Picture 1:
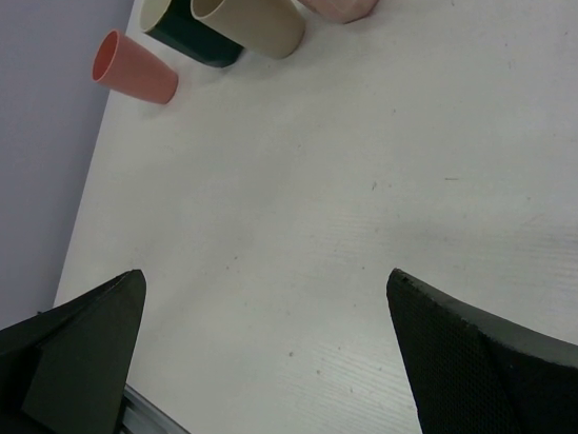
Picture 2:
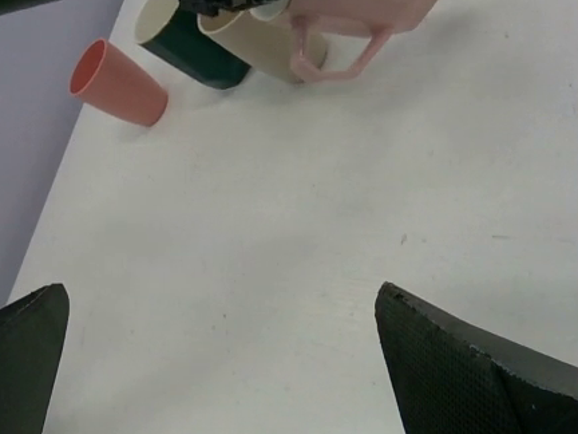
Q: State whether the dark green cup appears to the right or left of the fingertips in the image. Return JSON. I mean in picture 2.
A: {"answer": "left"}
